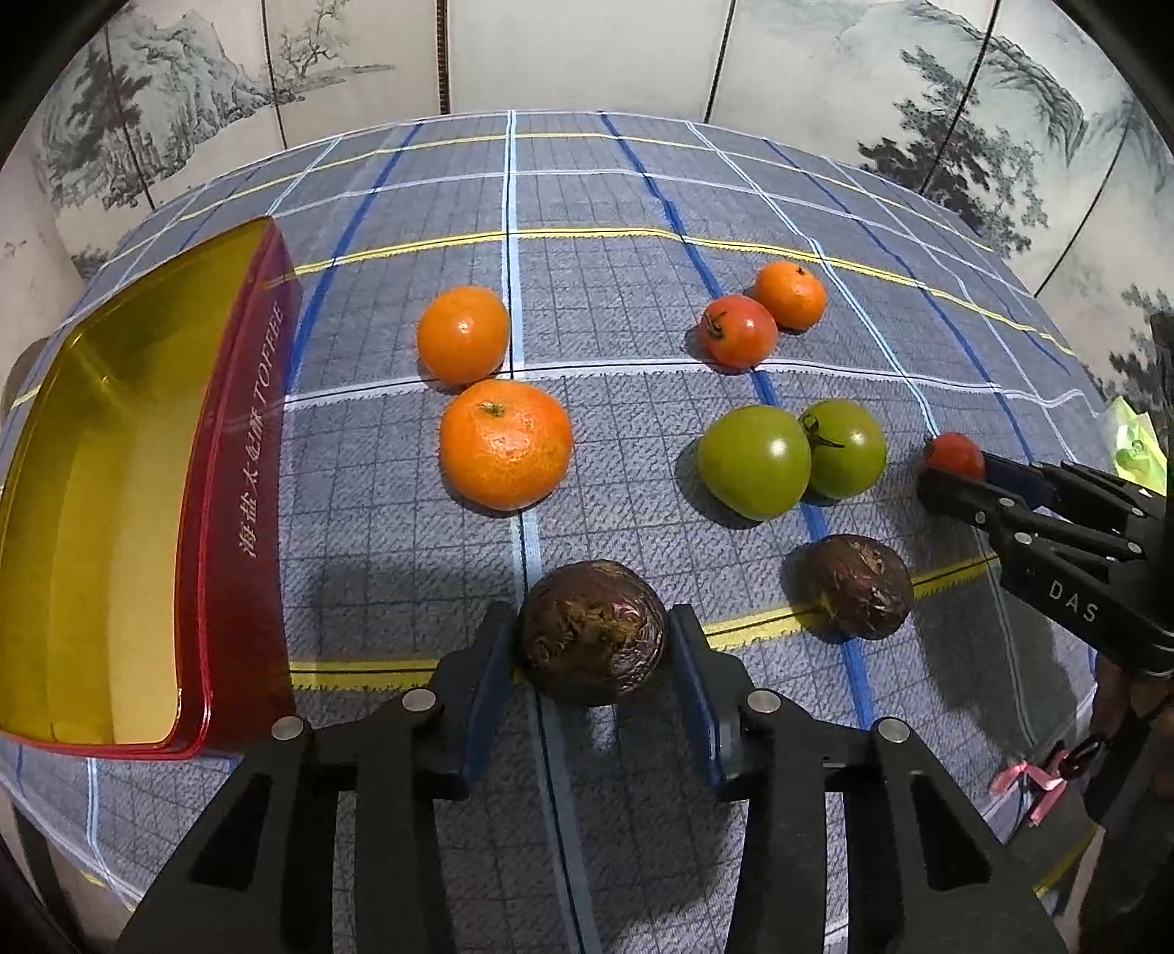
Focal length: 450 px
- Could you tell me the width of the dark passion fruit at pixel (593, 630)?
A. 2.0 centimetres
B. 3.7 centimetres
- B
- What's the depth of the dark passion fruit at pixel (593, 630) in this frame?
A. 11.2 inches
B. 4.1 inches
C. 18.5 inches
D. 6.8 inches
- B
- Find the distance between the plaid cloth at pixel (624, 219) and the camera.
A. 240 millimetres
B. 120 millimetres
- A
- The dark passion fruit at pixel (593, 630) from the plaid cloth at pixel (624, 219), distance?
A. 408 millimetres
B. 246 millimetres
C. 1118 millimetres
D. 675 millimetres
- B
